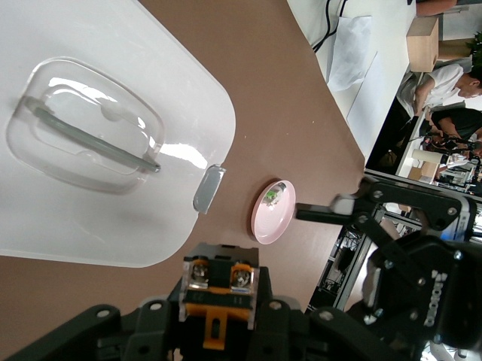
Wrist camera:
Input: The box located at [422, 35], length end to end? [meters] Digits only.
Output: 0.24
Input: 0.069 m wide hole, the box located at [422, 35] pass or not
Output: No.
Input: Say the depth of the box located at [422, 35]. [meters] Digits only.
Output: 1.22
